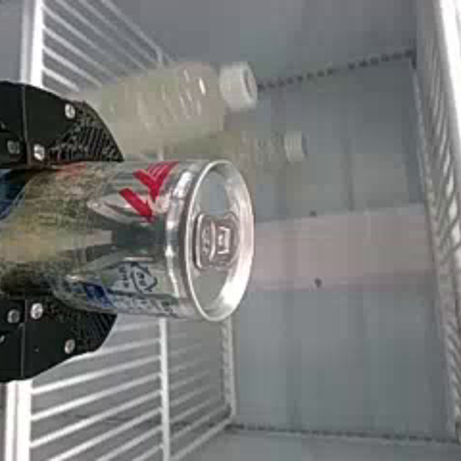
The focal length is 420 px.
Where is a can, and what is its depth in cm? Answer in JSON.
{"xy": [121, 237], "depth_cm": 11.7}
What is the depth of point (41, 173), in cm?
13.3
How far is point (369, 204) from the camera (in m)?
0.549
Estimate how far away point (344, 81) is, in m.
0.563
